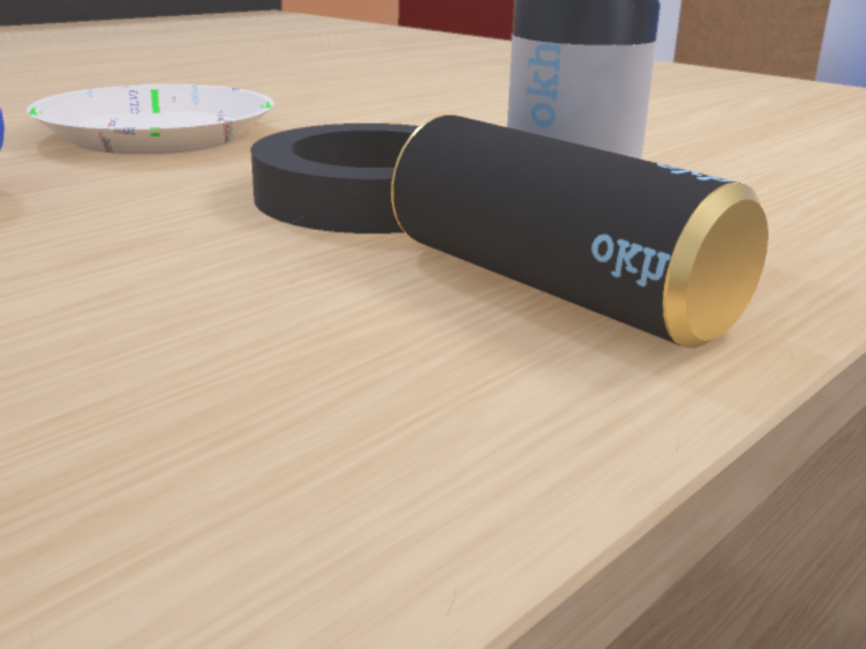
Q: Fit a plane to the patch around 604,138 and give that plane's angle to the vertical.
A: About 0 degrees.
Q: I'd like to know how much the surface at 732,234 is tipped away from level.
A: About 90 degrees.
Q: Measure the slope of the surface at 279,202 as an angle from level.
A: About 90 degrees.
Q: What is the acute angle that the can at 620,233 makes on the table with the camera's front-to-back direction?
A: About 43 degrees.
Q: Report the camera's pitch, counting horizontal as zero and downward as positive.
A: About 24 degrees.
